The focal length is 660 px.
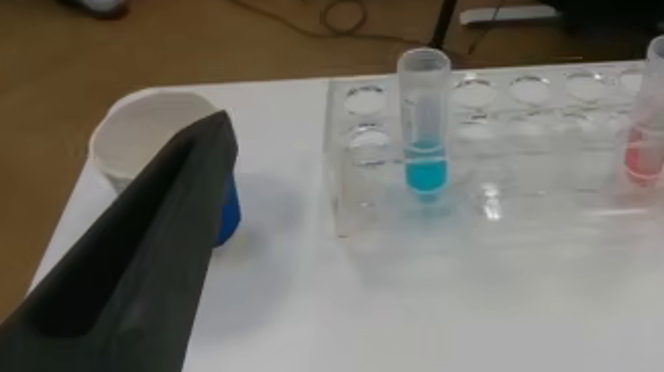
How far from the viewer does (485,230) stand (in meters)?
0.432

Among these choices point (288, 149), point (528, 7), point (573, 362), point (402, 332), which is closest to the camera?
point (573, 362)

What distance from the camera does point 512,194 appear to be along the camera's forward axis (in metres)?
0.433

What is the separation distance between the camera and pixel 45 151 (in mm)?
1667

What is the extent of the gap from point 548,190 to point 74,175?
1.365 meters

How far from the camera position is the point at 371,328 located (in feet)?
1.296

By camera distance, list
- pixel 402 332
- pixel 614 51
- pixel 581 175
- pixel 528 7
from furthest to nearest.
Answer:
pixel 528 7 > pixel 614 51 > pixel 581 175 > pixel 402 332

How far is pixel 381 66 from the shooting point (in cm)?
173.6

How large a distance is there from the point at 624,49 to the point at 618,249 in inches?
57.30

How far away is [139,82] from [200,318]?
1496 millimetres

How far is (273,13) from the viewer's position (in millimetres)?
1969

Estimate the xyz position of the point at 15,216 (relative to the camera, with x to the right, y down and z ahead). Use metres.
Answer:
(-0.664, 0.063, 1.531)

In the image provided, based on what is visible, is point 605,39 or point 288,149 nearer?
point 288,149

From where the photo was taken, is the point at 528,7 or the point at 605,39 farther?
the point at 528,7

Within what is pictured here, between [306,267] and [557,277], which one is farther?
[306,267]

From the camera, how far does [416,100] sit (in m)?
0.370

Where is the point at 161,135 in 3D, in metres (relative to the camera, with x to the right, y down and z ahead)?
(-0.099, -0.031, 0.415)

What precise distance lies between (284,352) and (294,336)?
11 millimetres

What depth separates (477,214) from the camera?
442 millimetres

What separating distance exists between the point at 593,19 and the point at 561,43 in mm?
616

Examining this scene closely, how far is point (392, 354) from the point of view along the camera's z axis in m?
0.381

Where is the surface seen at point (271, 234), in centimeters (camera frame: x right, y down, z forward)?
(-3.8, 3.2, 45.5)

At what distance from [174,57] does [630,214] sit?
63.63 inches
